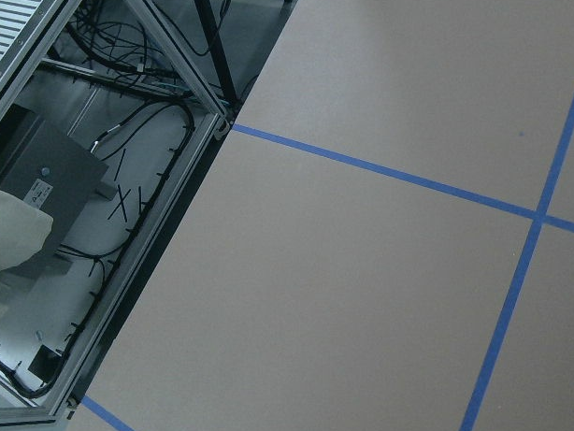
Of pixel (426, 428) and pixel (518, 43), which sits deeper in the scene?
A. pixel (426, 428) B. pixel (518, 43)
B
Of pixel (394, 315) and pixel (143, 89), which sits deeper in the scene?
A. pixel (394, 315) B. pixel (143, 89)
B
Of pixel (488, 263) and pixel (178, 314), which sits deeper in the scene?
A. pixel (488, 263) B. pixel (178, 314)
B
